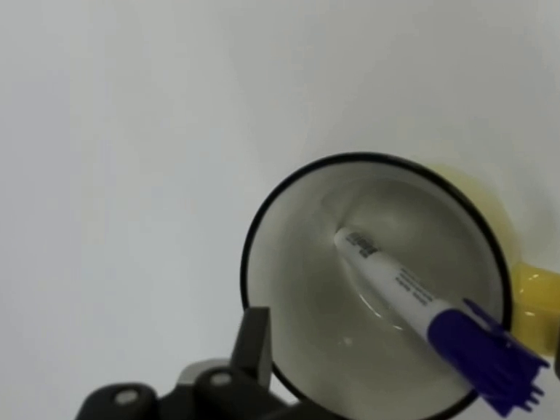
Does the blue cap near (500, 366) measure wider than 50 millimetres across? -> no
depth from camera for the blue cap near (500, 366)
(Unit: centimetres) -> 15.2 centimetres
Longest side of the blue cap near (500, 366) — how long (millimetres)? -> 39 millimetres
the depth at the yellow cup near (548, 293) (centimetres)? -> 20.9 centimetres
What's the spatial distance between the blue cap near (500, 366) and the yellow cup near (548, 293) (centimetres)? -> 7.2 centimetres
